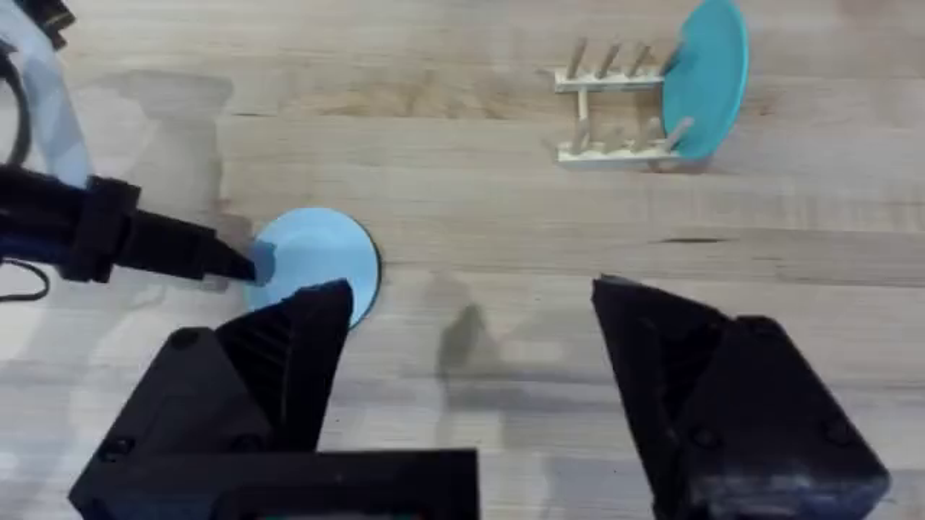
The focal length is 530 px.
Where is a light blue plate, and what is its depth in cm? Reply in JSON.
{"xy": [312, 247], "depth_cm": 44.9}
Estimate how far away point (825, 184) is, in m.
0.443
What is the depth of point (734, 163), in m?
0.450
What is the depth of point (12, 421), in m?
0.442
